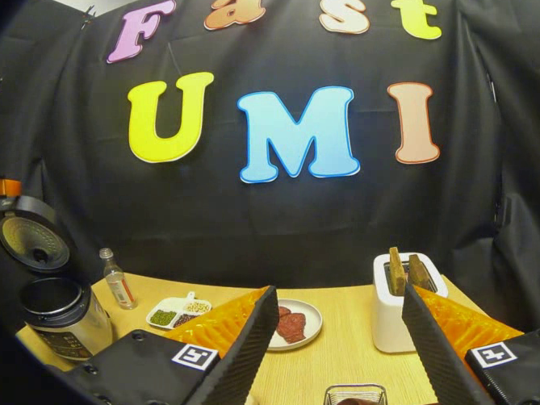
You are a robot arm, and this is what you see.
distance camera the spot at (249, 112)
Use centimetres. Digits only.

75.3

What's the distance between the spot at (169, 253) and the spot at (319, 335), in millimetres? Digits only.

595

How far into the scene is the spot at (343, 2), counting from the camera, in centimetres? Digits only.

66.6

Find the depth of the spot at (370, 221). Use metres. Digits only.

0.743

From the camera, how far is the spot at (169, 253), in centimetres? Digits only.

85.7

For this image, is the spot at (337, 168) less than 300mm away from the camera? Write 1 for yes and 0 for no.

0

